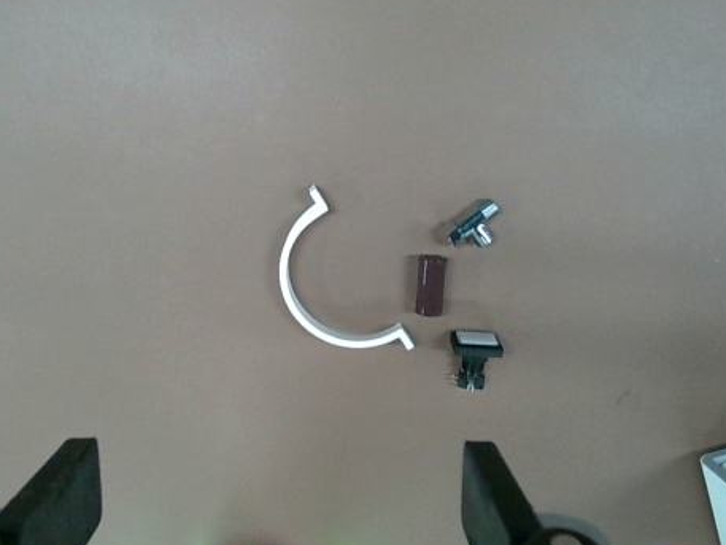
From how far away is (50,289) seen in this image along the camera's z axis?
65.6cm

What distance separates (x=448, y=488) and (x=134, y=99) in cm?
55.3

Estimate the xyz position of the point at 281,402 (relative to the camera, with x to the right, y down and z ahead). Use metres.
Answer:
(-0.092, 0.146, 0.695)

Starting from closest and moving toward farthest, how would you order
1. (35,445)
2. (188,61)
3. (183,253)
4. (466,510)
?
(466,510) → (188,61) → (183,253) → (35,445)

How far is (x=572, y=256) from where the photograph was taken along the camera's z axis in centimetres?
66.7

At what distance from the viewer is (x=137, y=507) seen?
72.0cm

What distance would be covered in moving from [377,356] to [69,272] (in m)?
0.35

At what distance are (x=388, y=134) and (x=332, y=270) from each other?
0.15 metres

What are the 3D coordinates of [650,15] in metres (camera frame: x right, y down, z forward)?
(0.283, -0.254, 0.613)

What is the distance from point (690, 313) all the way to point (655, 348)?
52mm

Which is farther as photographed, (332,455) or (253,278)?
(332,455)

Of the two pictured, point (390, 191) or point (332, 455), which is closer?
point (390, 191)

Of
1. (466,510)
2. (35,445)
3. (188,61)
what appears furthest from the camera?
(35,445)

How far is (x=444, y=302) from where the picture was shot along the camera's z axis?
0.68m

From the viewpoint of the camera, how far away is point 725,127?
641 millimetres

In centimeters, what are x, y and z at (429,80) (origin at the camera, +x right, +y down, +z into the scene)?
(6.7, -19.5, 61.9)

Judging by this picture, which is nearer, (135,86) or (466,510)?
(466,510)

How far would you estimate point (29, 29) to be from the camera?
0.59 m

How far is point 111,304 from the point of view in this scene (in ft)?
2.17

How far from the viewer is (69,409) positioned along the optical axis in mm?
689

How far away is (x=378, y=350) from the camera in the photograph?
68.4cm

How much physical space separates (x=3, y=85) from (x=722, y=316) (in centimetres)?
80.0

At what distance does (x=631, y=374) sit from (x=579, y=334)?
76 millimetres
